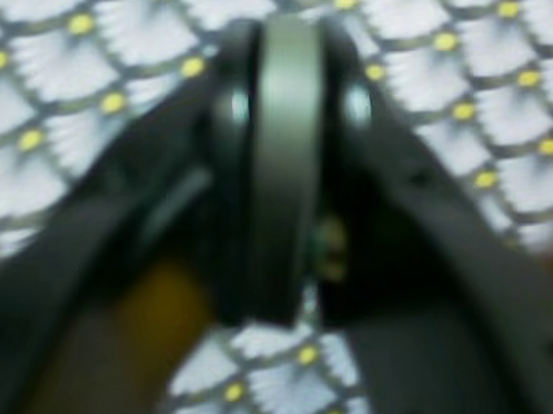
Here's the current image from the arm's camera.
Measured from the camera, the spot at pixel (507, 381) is 6.4 cm away.
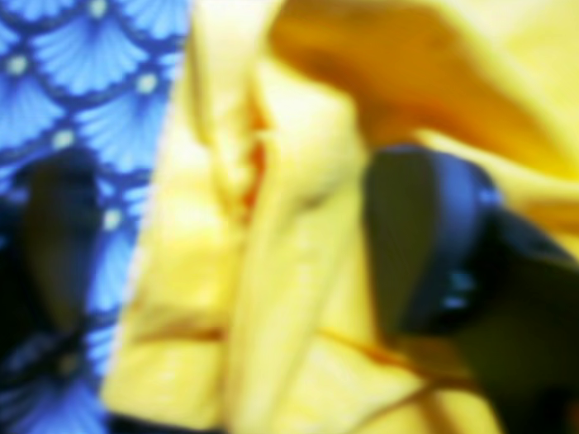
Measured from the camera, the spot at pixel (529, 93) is 9.6 cm away.
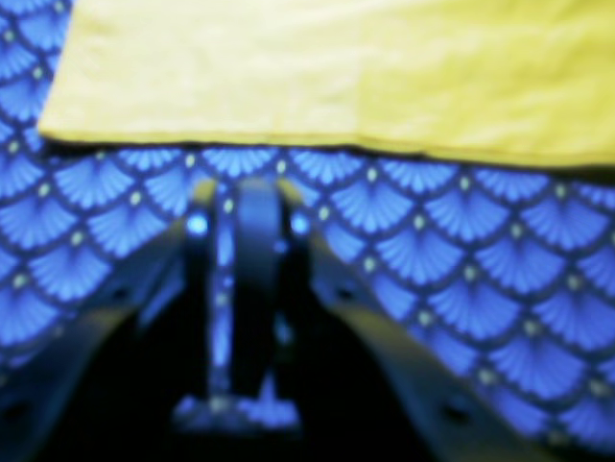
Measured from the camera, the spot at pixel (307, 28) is 25.0 cm away.
